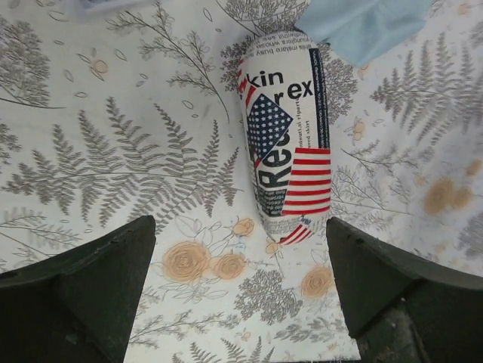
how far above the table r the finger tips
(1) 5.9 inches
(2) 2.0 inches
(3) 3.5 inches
3
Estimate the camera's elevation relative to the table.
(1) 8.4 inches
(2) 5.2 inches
1
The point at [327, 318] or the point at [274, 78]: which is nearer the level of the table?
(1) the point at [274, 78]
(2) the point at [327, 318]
2
